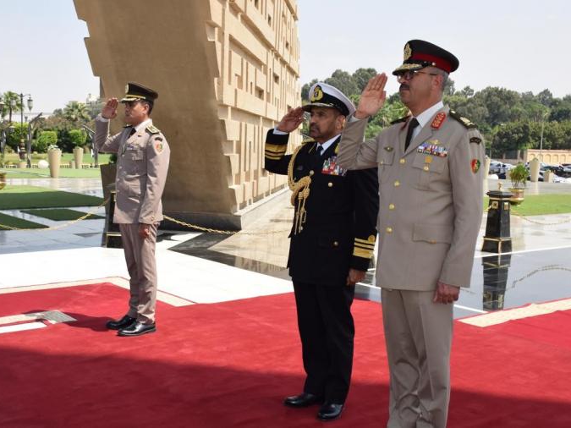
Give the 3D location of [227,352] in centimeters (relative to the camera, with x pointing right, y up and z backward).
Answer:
(-42, -102, -504)

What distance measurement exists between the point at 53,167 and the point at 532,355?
1131 inches

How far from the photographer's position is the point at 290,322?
598 centimetres

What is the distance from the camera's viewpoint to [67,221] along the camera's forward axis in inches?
564

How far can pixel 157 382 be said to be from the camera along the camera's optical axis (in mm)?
4378

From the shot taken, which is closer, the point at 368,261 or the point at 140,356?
the point at 368,261

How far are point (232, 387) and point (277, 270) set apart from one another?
4.68 metres

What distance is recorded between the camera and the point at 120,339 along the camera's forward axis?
535cm

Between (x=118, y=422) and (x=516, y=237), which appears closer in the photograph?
(x=118, y=422)

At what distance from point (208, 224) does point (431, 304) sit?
9.74m

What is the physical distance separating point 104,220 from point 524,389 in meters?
11.5

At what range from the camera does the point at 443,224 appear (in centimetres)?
324

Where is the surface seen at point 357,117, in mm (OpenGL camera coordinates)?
(358, 479, -3440)

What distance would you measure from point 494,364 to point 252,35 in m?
11.2

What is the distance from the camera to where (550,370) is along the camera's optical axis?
4.81 meters

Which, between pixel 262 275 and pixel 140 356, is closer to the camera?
pixel 140 356

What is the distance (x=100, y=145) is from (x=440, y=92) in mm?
3525

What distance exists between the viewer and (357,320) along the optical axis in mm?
6181

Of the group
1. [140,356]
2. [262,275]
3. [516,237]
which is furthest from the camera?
[516,237]

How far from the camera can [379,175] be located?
3483 mm

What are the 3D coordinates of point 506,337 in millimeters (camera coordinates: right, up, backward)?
(1797, -1003, -5662)

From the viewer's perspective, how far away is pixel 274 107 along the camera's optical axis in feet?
64.0

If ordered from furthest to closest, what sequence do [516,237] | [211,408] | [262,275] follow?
[516,237] → [262,275] → [211,408]
